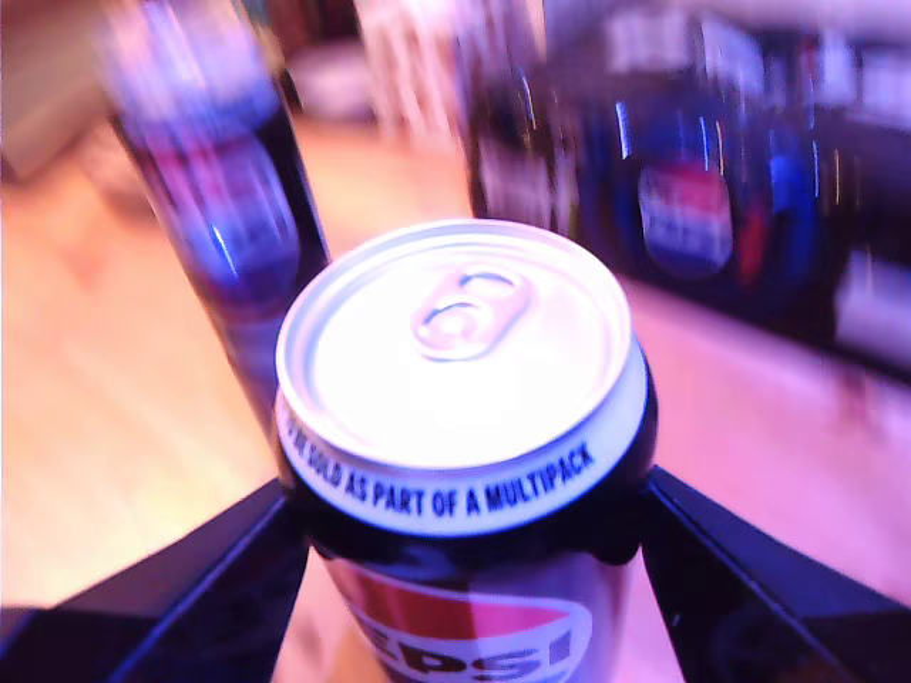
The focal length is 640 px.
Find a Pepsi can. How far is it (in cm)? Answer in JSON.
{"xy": [466, 419], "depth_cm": 8.4}
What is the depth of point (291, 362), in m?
0.094
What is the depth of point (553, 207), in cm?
47.6
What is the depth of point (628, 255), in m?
0.454
